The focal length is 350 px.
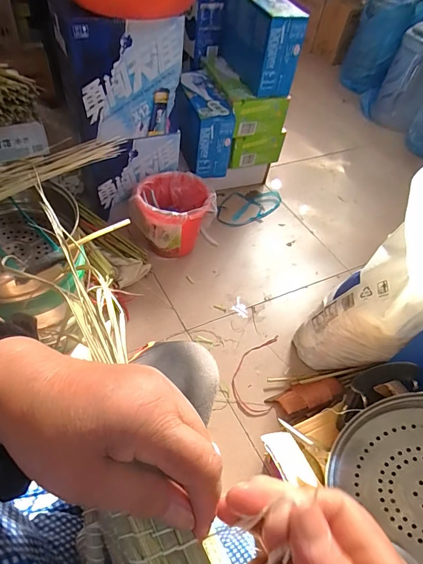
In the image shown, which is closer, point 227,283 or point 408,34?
point 227,283

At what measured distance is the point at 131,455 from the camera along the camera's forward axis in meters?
0.15

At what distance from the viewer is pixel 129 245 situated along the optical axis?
1127mm

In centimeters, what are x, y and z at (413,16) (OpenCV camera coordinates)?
(92.3, -120.9, 187.8)

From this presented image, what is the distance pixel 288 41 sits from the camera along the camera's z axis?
1126mm

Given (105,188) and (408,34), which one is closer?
(105,188)

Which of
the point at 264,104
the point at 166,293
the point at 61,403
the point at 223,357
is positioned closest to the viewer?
the point at 61,403

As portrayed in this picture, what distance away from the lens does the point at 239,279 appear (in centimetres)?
113.8

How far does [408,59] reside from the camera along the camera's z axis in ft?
5.98

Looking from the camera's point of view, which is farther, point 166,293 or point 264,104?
point 264,104

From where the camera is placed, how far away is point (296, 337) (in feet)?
3.21

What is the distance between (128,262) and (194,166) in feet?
1.33

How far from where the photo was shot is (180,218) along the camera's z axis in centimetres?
100.6

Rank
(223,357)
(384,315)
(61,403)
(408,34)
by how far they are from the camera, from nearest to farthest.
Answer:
1. (61,403)
2. (384,315)
3. (223,357)
4. (408,34)

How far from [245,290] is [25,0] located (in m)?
1.54

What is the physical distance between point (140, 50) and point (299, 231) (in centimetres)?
74.9

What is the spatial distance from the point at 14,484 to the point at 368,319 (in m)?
0.67

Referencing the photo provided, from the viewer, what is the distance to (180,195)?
3.775ft

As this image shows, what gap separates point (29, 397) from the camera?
0.15 m

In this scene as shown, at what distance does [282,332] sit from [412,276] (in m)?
0.44

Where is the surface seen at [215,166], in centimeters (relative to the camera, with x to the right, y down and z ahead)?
(0.8, -38.4, 126.5)

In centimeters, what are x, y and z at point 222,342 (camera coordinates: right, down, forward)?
(2.8, 17.1, 97.5)

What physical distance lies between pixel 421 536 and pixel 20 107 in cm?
124.2
